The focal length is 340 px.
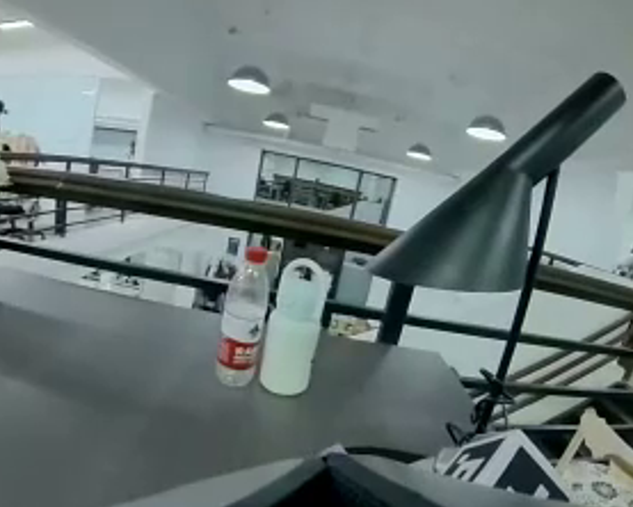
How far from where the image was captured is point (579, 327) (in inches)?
94.95

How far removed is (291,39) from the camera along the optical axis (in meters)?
4.071

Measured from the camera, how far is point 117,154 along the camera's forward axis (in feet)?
15.740

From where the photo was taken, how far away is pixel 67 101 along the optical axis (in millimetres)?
4210

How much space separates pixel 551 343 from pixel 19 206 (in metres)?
4.271

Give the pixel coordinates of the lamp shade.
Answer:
(481, 238)

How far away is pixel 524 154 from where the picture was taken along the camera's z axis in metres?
0.280

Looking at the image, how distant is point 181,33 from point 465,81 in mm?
3656

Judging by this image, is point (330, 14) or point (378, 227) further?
point (330, 14)

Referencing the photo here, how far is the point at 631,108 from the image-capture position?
2523mm

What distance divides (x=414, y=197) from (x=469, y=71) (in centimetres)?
299.9

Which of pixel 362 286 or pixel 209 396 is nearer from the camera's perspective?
pixel 209 396

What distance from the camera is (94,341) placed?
1.794 ft

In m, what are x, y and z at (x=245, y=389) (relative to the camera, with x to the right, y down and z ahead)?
(-0.115, 0.217, 0.518)

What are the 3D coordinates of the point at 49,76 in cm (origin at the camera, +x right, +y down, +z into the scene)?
(-384.6, -261.4, 402.0)

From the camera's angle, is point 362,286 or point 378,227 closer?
point 378,227

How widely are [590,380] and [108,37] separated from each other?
5.715m

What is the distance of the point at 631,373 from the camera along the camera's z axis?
7.706 ft
